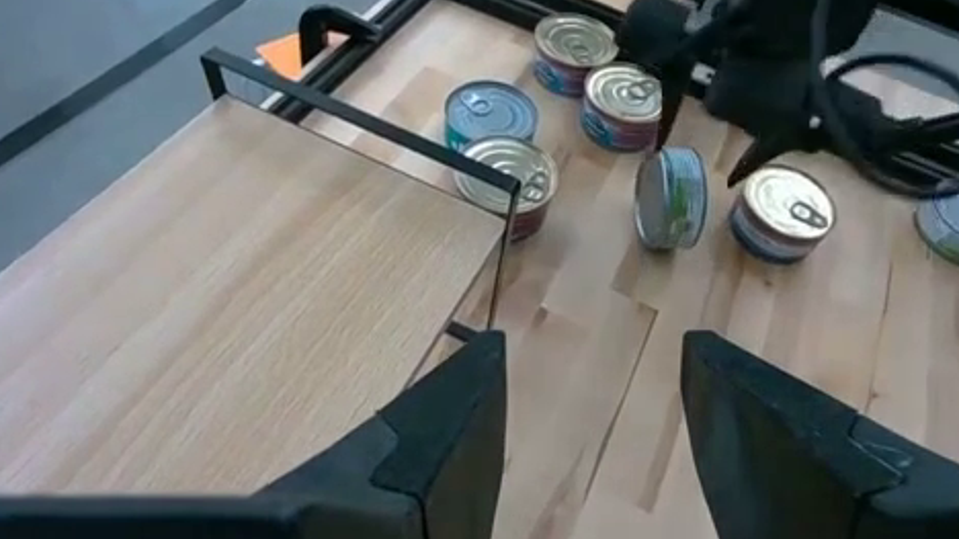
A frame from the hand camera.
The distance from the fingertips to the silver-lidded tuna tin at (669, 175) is 16.8in.
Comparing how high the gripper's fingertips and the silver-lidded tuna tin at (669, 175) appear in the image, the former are lower.
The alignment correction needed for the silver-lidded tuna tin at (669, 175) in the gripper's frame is 3.6in right and 2.9in down.
